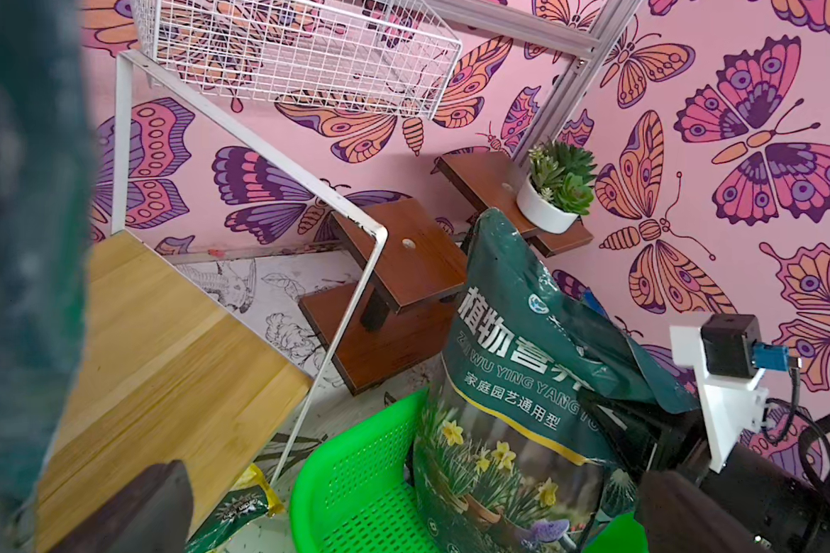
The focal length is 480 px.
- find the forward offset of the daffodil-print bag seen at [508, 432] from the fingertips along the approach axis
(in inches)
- roughly 8.6 in
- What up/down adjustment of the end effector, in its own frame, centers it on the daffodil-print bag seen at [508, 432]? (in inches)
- 9.3 in down
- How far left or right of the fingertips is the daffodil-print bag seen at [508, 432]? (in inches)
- 3.1 in right
